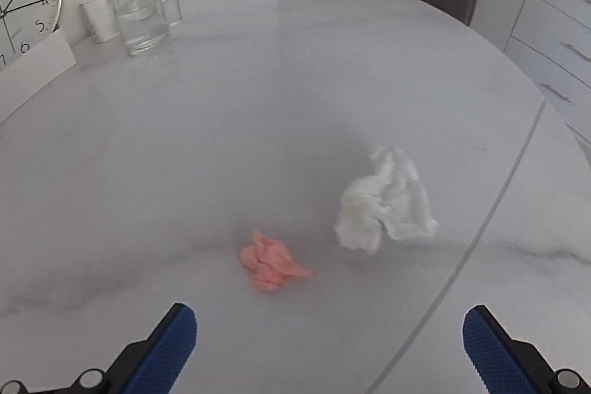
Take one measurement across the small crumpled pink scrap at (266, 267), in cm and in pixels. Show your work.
Actual size ~ 3.9 cm
Edges: (251, 282), (287, 249)
Apparent size = sqrt((287 - 251)**2 + (282 - 249)**2) = 49 px
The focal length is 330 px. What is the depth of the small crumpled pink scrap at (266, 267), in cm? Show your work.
Distance = focal length * actual size / apparent size = 330 * 3.9 / 49 = 26.3 cm
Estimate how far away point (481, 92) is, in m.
0.409
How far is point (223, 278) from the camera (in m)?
0.254
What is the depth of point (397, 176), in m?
0.290
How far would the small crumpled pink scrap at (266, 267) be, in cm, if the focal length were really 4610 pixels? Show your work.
Distance = focal length * actual size / apparent size = 4610 * 3.9 / 49 = 366.9 cm
